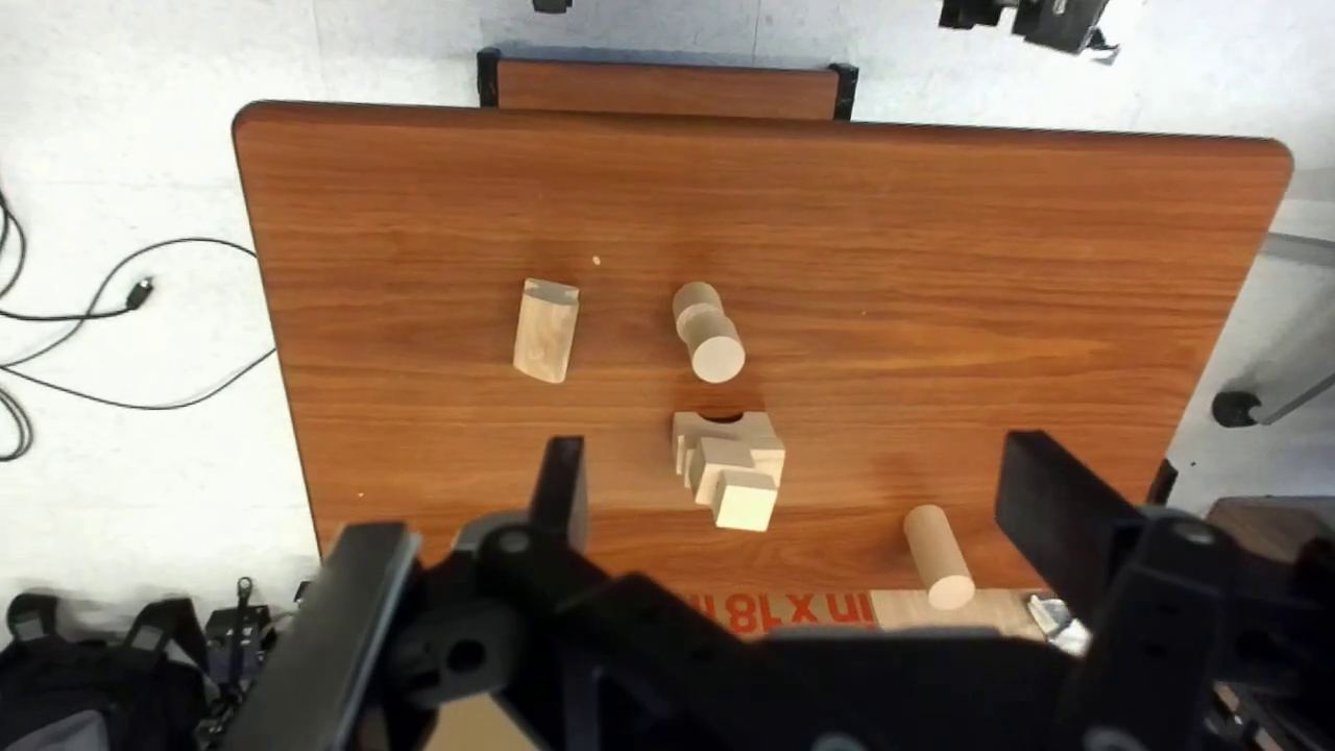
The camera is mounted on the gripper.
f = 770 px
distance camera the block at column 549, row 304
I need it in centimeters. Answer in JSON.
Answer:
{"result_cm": 42.5}
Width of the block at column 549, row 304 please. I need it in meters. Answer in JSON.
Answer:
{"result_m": 0.032}
